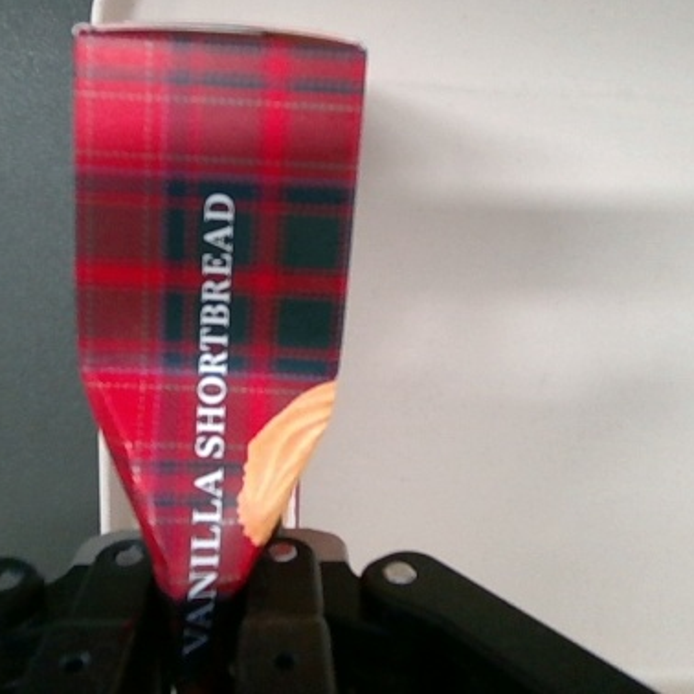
1. how far the red cookie box located at x=219, y=274 from the beige tray located at x=593, y=274
(in centimeters) Round it.
The actual distance between the red cookie box and the beige tray is close to 18 cm.
2. Would the red cookie box go between two walls 2.6 cm apart?
Nope
3. Give the depth of the beige tray relative to the camera. (in centimeters) Round it.
Seen from the camera, the beige tray lies at a depth of 24 cm.
